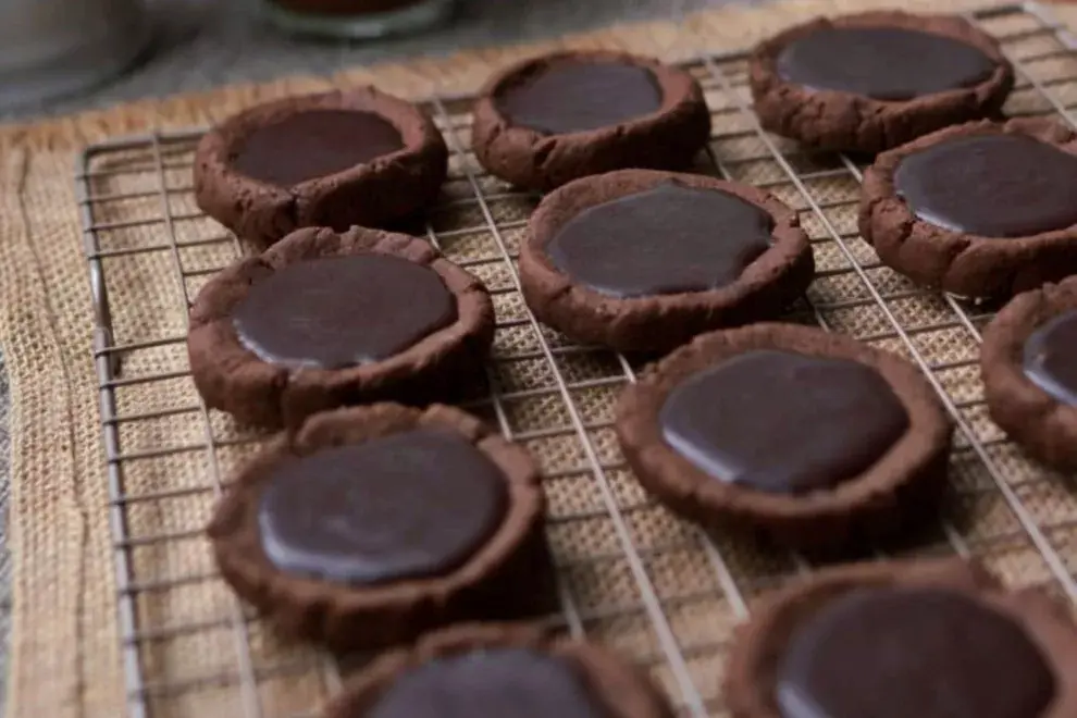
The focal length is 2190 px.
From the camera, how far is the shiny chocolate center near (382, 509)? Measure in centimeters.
about 41.9 cm
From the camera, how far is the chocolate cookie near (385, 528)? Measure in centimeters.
about 41.5 cm
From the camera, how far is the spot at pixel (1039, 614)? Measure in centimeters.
about 39.0 cm
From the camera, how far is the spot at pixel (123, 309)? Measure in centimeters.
about 51.6 cm
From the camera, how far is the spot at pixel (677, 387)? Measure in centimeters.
about 45.3 cm
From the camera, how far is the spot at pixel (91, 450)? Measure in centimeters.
about 46.9 cm
